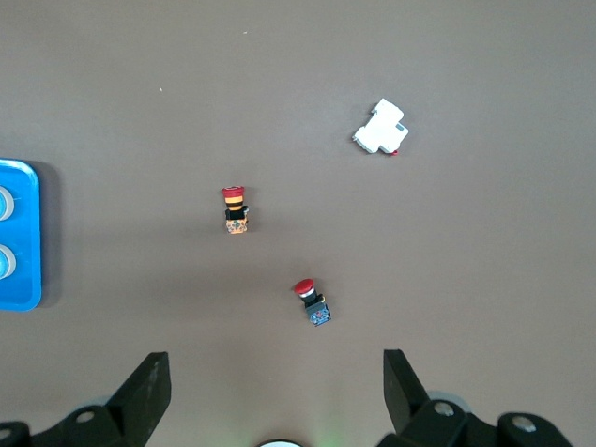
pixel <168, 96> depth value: 23.9 inches.
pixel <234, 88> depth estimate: 23.8 inches.
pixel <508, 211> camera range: 24.8 inches.
